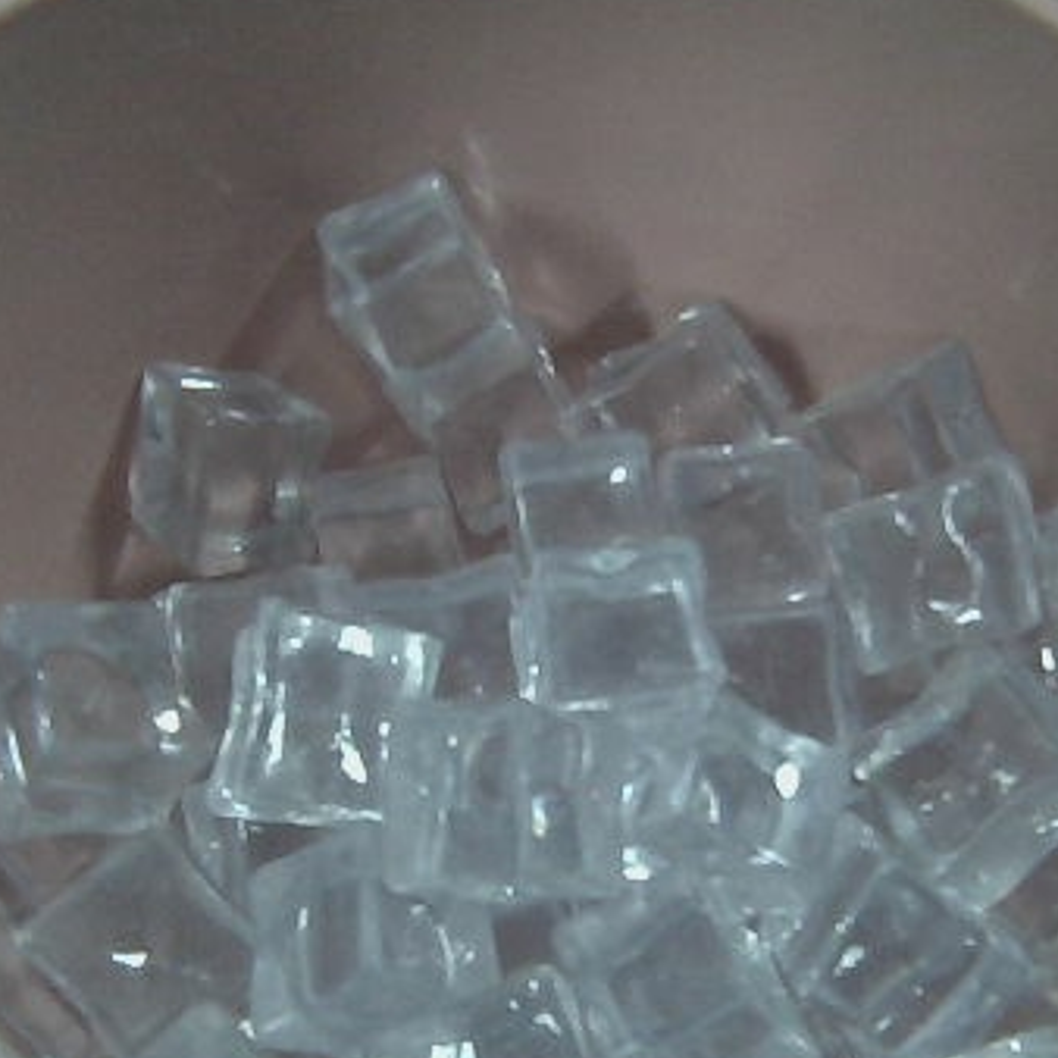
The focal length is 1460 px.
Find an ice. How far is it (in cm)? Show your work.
Pixel: (223, 461)
Endpoints: (134, 460), (305, 483)
Span in pixels = √((305 - 134)² + (483 - 460)²) = 173 px
Real span ≈ 2.3 cm
Distance = focal length × real span / span in pixels = 1460 × 2.3 / 173 = 19.4 cm
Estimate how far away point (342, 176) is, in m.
0.186
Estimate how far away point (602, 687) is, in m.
0.179
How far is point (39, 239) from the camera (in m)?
0.171
